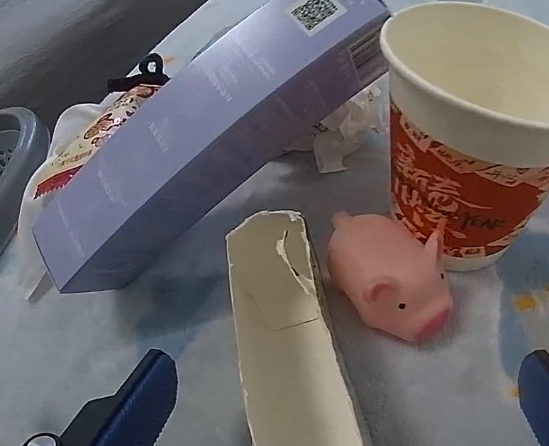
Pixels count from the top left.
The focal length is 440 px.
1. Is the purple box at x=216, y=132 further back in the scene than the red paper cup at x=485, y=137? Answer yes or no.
yes
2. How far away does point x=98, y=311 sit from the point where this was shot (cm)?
Estimated at 18.0 centimeters.
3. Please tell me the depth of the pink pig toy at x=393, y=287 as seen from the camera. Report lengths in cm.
Estimated at 13.2 centimeters.
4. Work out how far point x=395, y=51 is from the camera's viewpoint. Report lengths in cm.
12.0 centimeters or so.
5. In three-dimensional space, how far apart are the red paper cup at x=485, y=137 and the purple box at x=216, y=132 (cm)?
It's about 7.9 centimeters.
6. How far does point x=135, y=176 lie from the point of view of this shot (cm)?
It's roughly 14.2 centimeters from the lens.
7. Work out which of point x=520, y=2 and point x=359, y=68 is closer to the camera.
That's point x=359, y=68.
